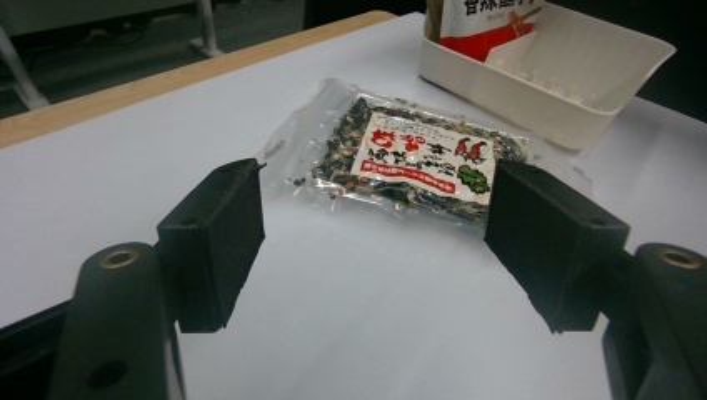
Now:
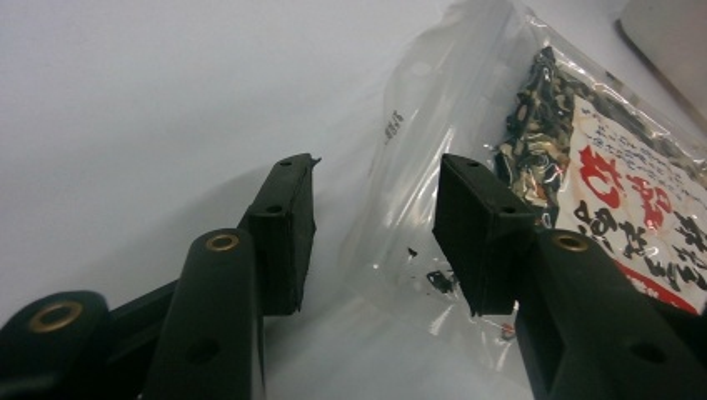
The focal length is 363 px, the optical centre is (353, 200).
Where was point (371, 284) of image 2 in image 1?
[277, 196]
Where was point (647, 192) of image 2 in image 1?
[410, 139]
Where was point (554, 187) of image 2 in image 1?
[356, 147]
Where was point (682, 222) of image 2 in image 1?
[432, 146]
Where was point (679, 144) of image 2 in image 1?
[444, 117]
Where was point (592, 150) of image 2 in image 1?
[381, 130]
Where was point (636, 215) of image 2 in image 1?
[401, 148]
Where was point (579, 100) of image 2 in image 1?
[375, 113]
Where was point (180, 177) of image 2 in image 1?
[201, 178]
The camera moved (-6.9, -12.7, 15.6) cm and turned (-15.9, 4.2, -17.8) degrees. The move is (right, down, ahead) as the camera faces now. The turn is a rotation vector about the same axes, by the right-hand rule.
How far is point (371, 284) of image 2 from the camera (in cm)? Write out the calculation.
In image 1: (277, 196)
Lens distortion: small
Without the rotation = (277, 196) rotated by (15.9, -4.2, 17.8) degrees = (266, 63)
Parallax in y = 63 - 284 = -221 px
Pixels from centre = 63 - 200 = -137 px
Depth = (focal length * move down - pixels from centre * move ahead) / parallax = (363 * (-12.7) - (-137) * 15.6) / (-221) = (-4610.1 - (-2137.2)) / (-221) = -2472.9 / (-221) = 11.2 cm
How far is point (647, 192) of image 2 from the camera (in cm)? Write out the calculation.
In image 1: (410, 139)
Lens distortion: small
Without the rotation = (410, 139) rotated by (15.9, -4.2, 17.8) degrees = (420, 49)
Parallax in x = 420 - 647 = -227 px
Pixels from centre = 420 - 353 = 67 px
Depth = (focal length * move right - pixels from centre * move ahead) / parallax = (363 * (-6.9) - 67 * 15.6) / (-227) = (-2504.7 - 1045.2) / (-227) = -3549.9 / (-227) = 15.6 cm
